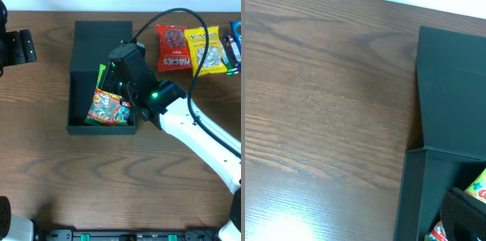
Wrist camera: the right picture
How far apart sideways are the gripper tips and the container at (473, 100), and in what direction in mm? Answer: I'd say 223 mm right.
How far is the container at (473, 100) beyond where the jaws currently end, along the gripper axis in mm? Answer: Something like 270 mm.
